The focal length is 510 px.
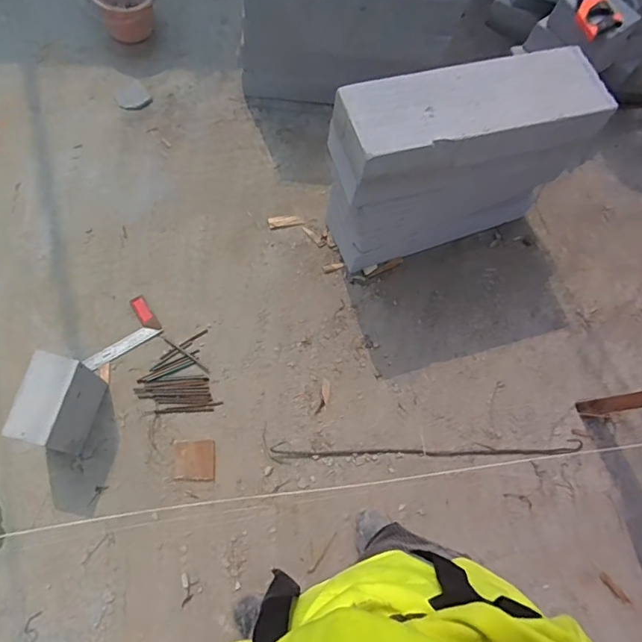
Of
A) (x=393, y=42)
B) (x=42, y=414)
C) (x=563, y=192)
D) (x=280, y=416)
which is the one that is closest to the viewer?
(x=42, y=414)

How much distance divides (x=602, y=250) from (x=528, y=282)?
0.274m

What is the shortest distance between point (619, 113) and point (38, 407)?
2048 mm

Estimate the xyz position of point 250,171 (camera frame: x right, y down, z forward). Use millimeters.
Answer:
(-231, -484, 1656)

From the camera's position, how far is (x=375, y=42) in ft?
4.961

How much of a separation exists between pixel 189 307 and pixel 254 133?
2.168 feet

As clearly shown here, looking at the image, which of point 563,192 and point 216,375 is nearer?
point 216,375

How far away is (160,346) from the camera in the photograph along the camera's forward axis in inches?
55.45

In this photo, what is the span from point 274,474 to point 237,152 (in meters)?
1.031

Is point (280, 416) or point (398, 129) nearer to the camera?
point (398, 129)

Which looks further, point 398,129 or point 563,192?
point 563,192

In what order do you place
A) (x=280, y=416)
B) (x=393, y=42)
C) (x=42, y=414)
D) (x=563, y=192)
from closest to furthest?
1. (x=42, y=414)
2. (x=280, y=416)
3. (x=393, y=42)
4. (x=563, y=192)

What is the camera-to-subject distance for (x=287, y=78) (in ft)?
5.487

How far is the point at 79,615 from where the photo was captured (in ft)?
3.850

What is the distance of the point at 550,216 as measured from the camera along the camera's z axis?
64.58 inches

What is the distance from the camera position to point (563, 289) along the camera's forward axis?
1551 millimetres

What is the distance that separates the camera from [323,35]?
150.5 cm

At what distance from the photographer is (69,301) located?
142.9cm

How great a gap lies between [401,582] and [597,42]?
1.755 metres

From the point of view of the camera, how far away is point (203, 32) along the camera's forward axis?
75.46 inches

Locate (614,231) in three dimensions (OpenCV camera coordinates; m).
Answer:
(0.912, -0.277, 1.637)

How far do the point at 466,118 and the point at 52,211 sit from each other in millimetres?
1198

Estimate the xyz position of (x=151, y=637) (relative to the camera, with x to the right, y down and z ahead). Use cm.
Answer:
(-39.4, 73.5, 115.8)
